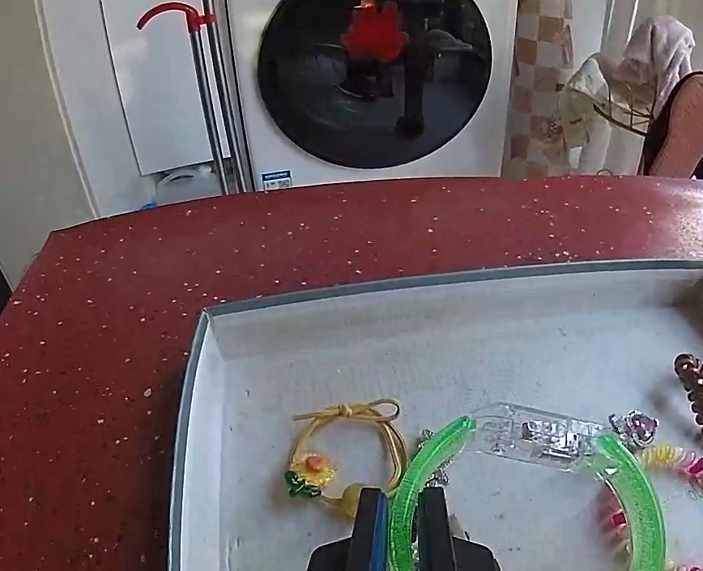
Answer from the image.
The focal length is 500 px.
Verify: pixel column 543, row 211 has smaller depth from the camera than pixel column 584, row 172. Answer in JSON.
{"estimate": true}
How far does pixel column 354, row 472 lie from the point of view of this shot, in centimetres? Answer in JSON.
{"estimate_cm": 19.1}
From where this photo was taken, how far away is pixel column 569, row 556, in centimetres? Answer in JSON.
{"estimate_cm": 15.2}
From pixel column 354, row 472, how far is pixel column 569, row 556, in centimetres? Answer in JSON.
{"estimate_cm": 9.2}
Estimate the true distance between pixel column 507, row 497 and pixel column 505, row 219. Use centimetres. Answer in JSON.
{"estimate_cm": 21.7}
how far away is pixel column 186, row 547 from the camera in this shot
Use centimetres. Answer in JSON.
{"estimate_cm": 14.7}
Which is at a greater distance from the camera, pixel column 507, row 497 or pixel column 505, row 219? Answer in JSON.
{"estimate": "pixel column 505, row 219"}
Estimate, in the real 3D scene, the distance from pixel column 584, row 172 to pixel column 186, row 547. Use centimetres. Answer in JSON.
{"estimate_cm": 126.7}
